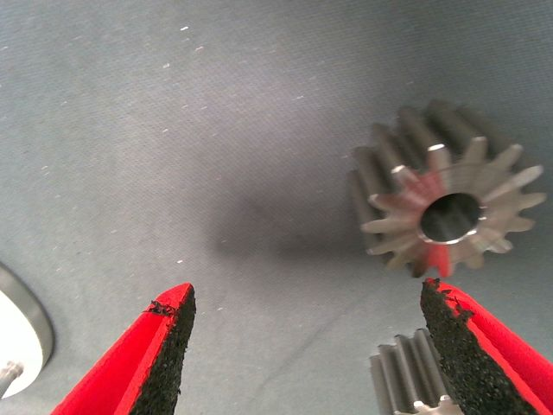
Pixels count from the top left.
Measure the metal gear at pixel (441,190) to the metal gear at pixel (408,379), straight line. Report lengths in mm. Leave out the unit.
101

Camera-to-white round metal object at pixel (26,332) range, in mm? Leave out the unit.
132

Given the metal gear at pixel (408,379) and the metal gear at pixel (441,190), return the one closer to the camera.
metal gear at pixel (441,190)

